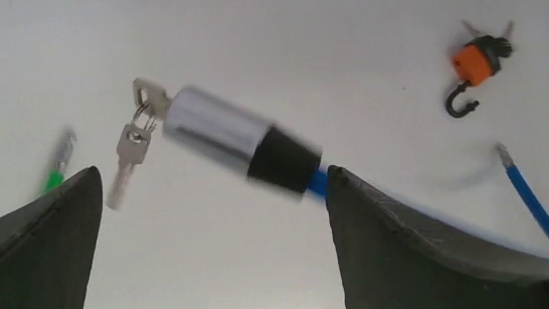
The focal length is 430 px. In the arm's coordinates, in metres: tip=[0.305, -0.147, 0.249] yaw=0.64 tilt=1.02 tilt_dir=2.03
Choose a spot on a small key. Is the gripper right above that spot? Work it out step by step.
Small key: pixel (133, 152)
Where the gripper would land: (138, 175)
Offset right in the image ≈ -0.005 m
Offset up in the image ≈ 0.020 m
Image right, in the arm's axes = (cos(yaw), sin(yaw)) = (cos(0.64), sin(0.64)) = (0.802, 0.597)
Image up, in the arm's axes = (-sin(yaw), cos(yaw)) = (-0.597, 0.802)
Move = offset right * image right + offset up * image up = -0.005 * (0.802, 0.597) + 0.020 * (-0.597, 0.802) = (-0.016, 0.013) m
New position = tip + move = (0.305, -0.147) + (-0.016, 0.013) = (0.289, -0.134) m
Distance to move = sqrt((-0.016)^2 + 0.013^2) = 0.021 m
Lined up (within 0.02 m)? 0.021 >= 0.02, so no
